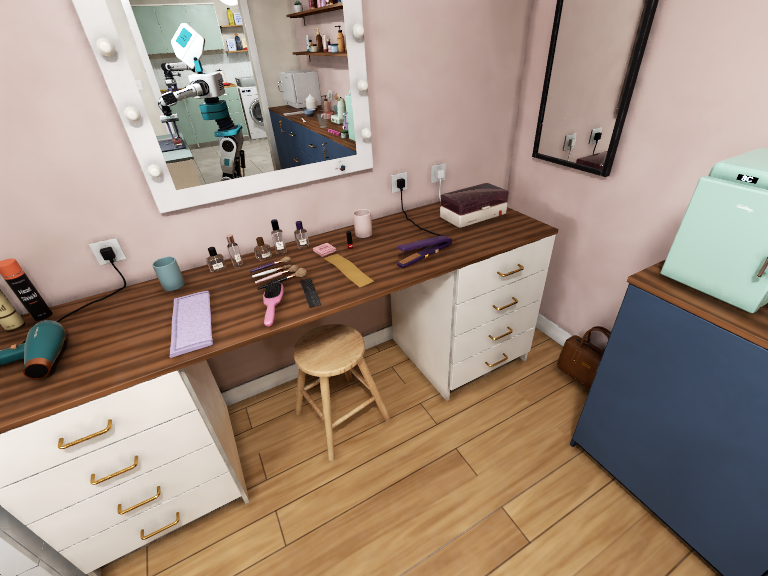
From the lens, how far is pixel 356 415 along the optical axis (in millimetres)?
1796

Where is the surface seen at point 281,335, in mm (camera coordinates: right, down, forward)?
(-503, 233, 1853)

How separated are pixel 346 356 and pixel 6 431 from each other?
96.3 centimetres

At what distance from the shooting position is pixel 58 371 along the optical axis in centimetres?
103.8

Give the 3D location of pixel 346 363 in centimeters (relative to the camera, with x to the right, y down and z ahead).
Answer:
(-14.5, 29.2, 146.1)

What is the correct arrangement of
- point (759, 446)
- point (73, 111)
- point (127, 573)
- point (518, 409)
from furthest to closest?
point (518, 409), point (127, 573), point (73, 111), point (759, 446)

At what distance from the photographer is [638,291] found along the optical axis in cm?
111.1

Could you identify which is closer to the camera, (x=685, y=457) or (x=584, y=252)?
(x=685, y=457)

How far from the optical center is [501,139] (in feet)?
6.334

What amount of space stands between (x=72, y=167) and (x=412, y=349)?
1568 millimetres

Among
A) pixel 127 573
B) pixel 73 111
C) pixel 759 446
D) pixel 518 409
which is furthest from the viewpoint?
pixel 518 409

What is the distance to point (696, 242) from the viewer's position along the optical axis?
100.2 centimetres

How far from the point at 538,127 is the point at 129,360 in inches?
73.94

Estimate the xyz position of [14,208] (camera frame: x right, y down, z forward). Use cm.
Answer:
(-112.7, -24.2, 115.1)

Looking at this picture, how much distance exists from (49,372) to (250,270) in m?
0.640

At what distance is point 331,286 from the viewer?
1.314 meters

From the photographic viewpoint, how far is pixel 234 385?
1.860 metres

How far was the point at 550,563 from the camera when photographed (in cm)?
126.3

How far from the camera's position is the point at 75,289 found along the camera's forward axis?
1.332 metres

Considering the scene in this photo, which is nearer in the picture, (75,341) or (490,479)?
(75,341)

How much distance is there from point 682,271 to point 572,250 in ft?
2.709

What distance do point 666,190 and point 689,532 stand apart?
1168mm

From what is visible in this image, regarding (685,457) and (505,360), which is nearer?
(685,457)
